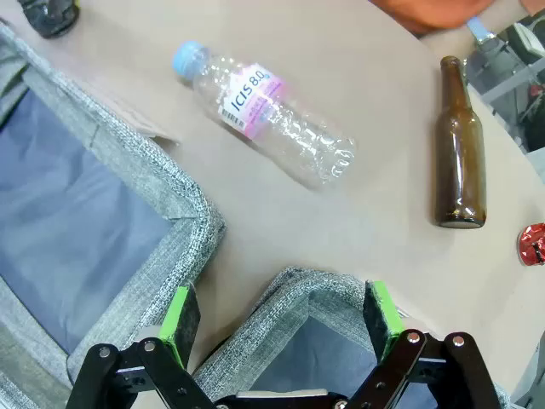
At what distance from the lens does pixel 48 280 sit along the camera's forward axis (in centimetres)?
22.2

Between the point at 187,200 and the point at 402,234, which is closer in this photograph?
the point at 187,200

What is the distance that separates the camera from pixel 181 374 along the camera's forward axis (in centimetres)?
7.7

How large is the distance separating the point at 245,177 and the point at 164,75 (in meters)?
0.131

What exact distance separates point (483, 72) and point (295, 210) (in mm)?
1684

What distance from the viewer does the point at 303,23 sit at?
0.299 meters

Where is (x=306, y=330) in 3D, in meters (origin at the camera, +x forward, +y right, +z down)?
(0.246, 0.028, 0.100)

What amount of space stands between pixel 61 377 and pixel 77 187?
0.175m

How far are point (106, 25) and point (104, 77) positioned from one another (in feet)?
0.247

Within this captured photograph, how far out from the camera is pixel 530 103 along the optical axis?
121.6 cm

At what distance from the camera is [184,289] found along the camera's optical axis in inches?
5.06

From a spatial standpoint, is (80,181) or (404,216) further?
(404,216)

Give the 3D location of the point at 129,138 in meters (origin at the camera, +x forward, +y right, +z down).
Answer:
(0.151, -0.077, -0.039)

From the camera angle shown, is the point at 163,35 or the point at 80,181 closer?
the point at 80,181

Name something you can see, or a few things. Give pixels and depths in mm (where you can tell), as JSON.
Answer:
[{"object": "red can", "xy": [533, 244], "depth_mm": 281}, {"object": "clear labelled bottle", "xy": [272, 112]}]

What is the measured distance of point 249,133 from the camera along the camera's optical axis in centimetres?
24.9

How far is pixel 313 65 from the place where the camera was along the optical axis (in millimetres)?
292

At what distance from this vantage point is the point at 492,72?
123.1 centimetres
